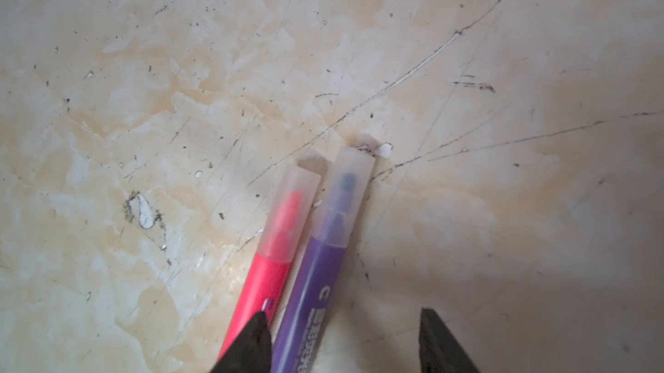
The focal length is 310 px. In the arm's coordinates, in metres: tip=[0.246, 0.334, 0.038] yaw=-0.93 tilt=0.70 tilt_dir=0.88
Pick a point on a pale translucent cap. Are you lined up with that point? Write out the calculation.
Pale translucent cap: pixel (294, 198)
Spot straight below the gripper: (359, 311)
Offset right in the image ~ -0.026 m
Offset up in the image ~ 0.041 m
Image right, in the arm's axes = (cos(yaw), sin(yaw)) = (cos(-0.93), sin(-0.93)) = (0.598, -0.802)
Image up, in the arm's axes = (-sin(yaw), cos(yaw)) = (0.802, 0.598)
Move = offset right * image right + offset up * image up = -0.026 * (0.598, -0.802) + 0.041 * (0.802, 0.598) = (0.017, 0.045) m
Goal = tip + move = (0.246, 0.334) + (0.017, 0.045) = (0.263, 0.379) m
Length of the move = sqrt(0.017**2 + 0.045**2) = 0.048 m
Lined up (within 0.02 m)? 0.048 >= 0.02, so no
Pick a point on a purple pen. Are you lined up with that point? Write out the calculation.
Purple pen: pixel (303, 323)
Spot straight below the gripper: (359, 311)
Offset right in the image ~ -0.020 m
Offset up in the image ~ -0.004 m
Image right, in the arm's axes = (cos(yaw), sin(yaw)) = (cos(-0.93), sin(-0.93)) = (0.598, -0.802)
Image up, in the arm's axes = (-sin(yaw), cos(yaw)) = (0.802, 0.598)
Move = offset right * image right + offset up * image up = -0.020 * (0.598, -0.802) + (-0.004) * (0.802, 0.598) = (-0.015, 0.014) m
Goal = tip + move = (0.246, 0.334) + (-0.015, 0.014) = (0.231, 0.348) m
Length of the move = sqrt((-0.015)**2 + 0.014**2) = 0.021 m
Lined up (within 0.02 m)? 0.021 >= 0.02, so no
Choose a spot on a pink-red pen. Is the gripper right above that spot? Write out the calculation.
Pink-red pen: pixel (275, 251)
Spot straight below the gripper: (359, 311)
Offset right in the image ~ -0.032 m
Offset up in the image ~ 0.021 m
Image right, in the arm's axes = (cos(yaw), sin(yaw)) = (cos(-0.93), sin(-0.93)) = (0.598, -0.802)
Image up, in the arm's axes = (-sin(yaw), cos(yaw)) = (0.802, 0.598)
Move = offset right * image right + offset up * image up = -0.032 * (0.598, -0.802) + 0.021 * (0.802, 0.598) = (-0.002, 0.038) m
Goal = tip + move = (0.246, 0.334) + (-0.002, 0.038) = (0.244, 0.372) m
Length of the move = sqrt((-0.002)**2 + 0.038**2) = 0.038 m
Lined up (within 0.02 m)? 0.038 >= 0.02, so no
